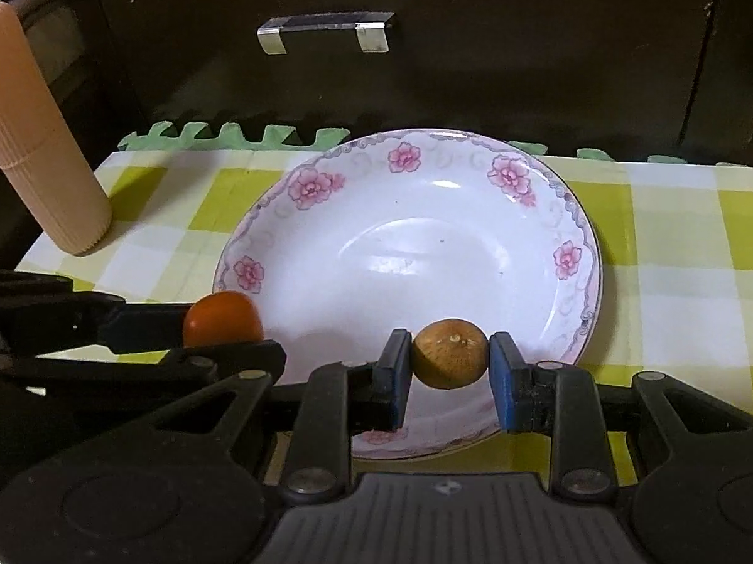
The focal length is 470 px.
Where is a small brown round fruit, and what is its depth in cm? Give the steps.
Location: (448, 348)
Edge pixels: (450, 319), (450, 388)
Span in pixels = 388 − 319 = 69 px
Real span ≈ 2.1 cm
Distance from the camera = focal length × real span ÷ span in pixels = 470 × 2.1 ÷ 69 = 14.3 cm
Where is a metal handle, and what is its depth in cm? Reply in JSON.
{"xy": [361, 28], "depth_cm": 24.8}
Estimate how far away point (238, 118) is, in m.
0.347
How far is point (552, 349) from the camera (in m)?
0.184
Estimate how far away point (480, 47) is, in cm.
26.0
